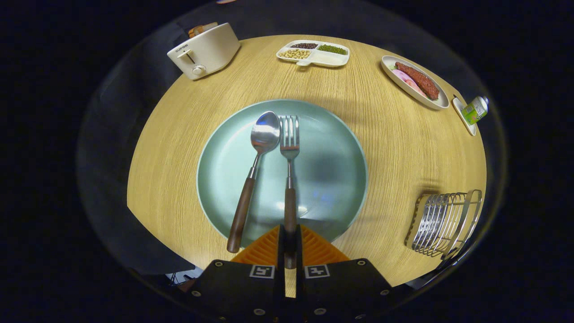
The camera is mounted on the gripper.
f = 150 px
Can you tell how far the spoon seen at x=258, y=157 is from the camera?
[a] 8 centimeters [b] 12 centimeters [c] 28 centimeters [d] 19 centimeters
Answer: d
The point at x=214, y=85 or the pale green plate seen at x=332, y=179: which one is farther away from the camera?
[a] the point at x=214, y=85 [b] the pale green plate seen at x=332, y=179
Answer: a
How far does the point at x=214, y=85 sit from the spoon seen at x=258, y=157?
[a] 9 centimeters [b] 44 centimeters [c] 26 centimeters [d] 16 centimeters
Answer: c
depth of the fork seen at x=290, y=152
[a] 19 centimeters [b] 33 centimeters [c] 10 centimeters
Answer: a
Is the point at x=262, y=265 nearer to the point the photo was taken from than the point at x=219, y=97?
[a] No [b] Yes
Answer: b
The point at x=278, y=218 — depth?
[a] 17 centimeters [b] 9 centimeters
Answer: a
Estimate depth: the point at x=331, y=175.
[a] 11 centimeters [b] 17 centimeters
Answer: b
